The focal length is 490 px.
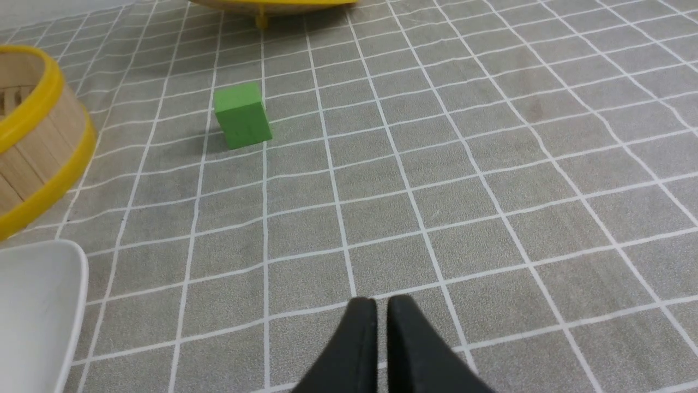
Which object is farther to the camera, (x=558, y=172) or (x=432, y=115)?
(x=432, y=115)

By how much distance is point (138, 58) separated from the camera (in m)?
0.563

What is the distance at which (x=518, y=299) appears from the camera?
0.839 feet

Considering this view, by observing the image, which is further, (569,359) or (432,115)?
(432,115)

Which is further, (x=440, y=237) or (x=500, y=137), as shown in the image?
(x=500, y=137)

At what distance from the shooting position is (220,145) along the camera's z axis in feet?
1.324

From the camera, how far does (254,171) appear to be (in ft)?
1.213

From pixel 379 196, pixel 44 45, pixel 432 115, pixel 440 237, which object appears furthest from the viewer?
pixel 44 45

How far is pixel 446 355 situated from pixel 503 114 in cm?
32.0

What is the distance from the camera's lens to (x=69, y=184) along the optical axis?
0.389 meters

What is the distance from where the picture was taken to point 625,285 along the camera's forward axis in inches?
9.89

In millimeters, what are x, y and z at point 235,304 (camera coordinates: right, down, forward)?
(-70, 56, 281)

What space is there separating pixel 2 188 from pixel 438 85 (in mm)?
335

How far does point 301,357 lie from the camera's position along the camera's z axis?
0.249 meters

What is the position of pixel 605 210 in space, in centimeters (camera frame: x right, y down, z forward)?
(14.4, 0.3, 29.0)

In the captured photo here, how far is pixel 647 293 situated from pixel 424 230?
12.0 cm

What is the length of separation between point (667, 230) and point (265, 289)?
226 millimetres

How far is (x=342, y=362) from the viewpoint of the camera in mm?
85

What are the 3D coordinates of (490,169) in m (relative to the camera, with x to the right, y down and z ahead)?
(0.088, -0.024, 0.334)

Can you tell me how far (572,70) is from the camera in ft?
1.336

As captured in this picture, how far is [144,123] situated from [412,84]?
243 millimetres

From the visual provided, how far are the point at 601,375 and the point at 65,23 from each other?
0.776 metres

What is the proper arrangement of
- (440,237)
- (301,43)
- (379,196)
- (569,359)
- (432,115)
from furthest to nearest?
(301,43) > (432,115) > (379,196) > (440,237) > (569,359)
